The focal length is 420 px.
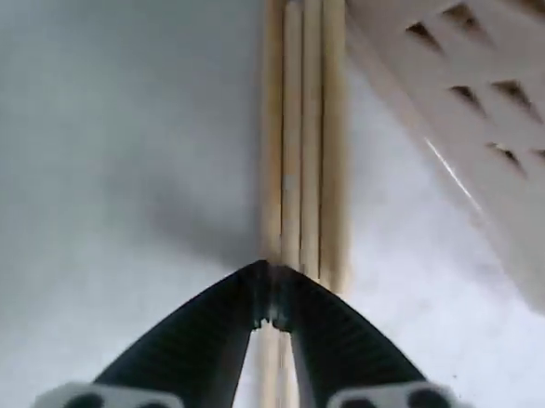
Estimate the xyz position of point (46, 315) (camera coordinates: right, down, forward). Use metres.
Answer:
(-0.072, 0.036, 0.138)

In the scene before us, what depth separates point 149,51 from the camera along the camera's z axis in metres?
0.125

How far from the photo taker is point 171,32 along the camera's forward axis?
0.124 meters

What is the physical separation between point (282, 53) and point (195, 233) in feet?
0.206

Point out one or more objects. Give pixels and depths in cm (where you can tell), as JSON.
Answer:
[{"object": "basket", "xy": [504, 167]}, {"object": "table", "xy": [95, 122], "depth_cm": 12.7}]

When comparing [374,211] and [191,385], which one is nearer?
[191,385]

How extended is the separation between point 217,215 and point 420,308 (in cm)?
8.0

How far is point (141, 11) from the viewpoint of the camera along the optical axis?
0.402ft

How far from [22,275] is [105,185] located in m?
0.039

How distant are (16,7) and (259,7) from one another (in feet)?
0.223

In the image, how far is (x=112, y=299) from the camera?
13.9 cm

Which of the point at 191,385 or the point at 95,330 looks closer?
the point at 191,385

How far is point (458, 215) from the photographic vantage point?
14.3 cm

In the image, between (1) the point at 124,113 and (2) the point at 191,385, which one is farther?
(1) the point at 124,113

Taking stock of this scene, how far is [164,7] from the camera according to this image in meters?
0.123

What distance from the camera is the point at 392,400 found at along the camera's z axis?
76 mm

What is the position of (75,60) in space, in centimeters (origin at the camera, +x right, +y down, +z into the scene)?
(-5.7, -4.1, 12.4)

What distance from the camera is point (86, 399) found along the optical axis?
77 millimetres
